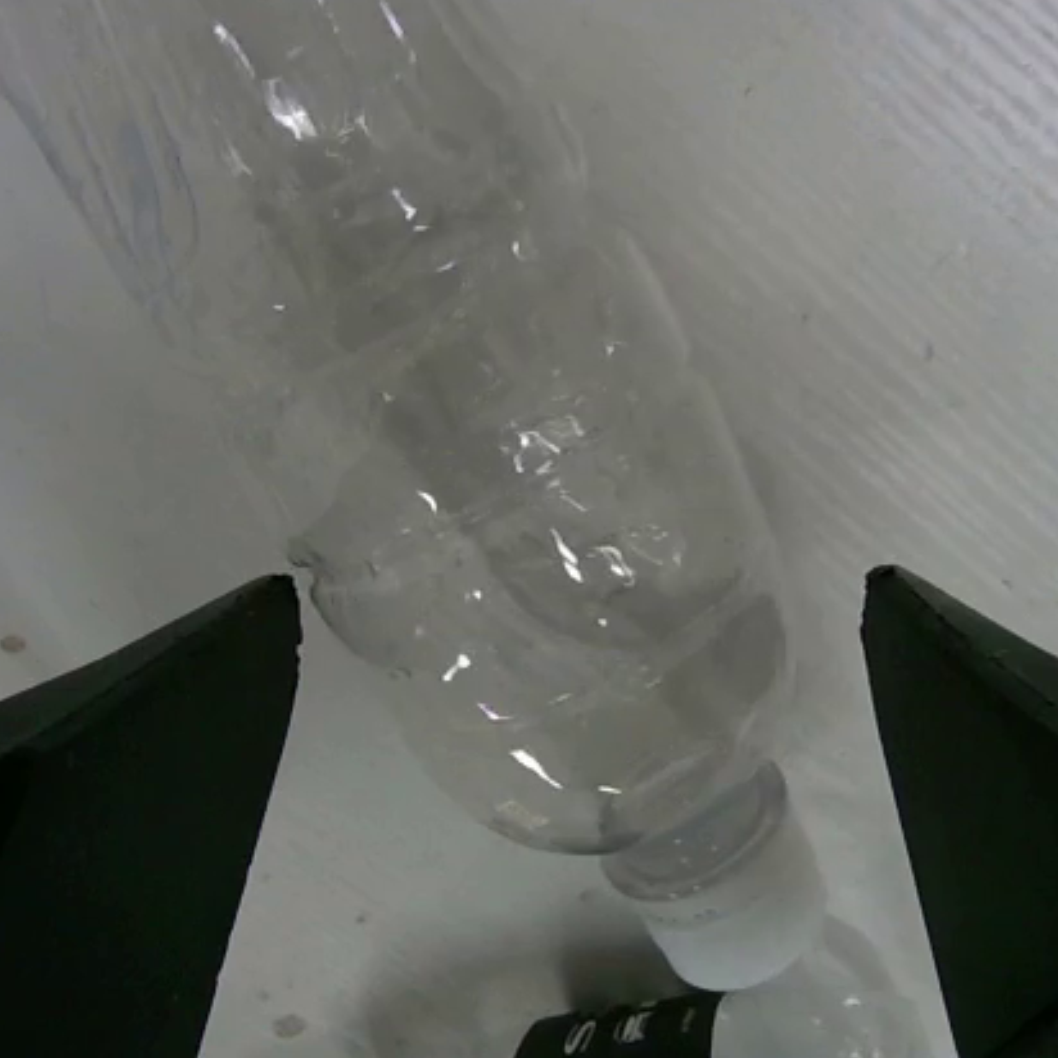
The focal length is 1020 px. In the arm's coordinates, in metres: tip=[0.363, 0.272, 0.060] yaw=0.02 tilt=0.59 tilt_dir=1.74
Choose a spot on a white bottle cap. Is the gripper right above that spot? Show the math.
White bottle cap: at (728, 936)
Spot straight below the gripper: (599, 533)
Offset right in the image ≈ 0.023 m
Offset up in the image ≈ -0.078 m
Image right, in the arm's axes = (cos(yaw), sin(yaw)) = (cos(0.02), sin(0.02)) = (1.000, 0.020)
Image up, in the arm's axes = (-sin(yaw), cos(yaw)) = (-0.020, 1.000)
Move = offset right × image right + offset up × image up = 0.023 × (1.000, 0.020) + (-0.078) × (-0.020, 1.000) = (0.025, -0.078) m
Goal = tip + move = (0.363, 0.272) + (0.025, -0.078) = (0.388, 0.194) m
Length of the move = √(0.025² + (-0.078)²) = 0.082 m
Lined up (within 0.02 m)? 0.082 ≥ 0.02, so no
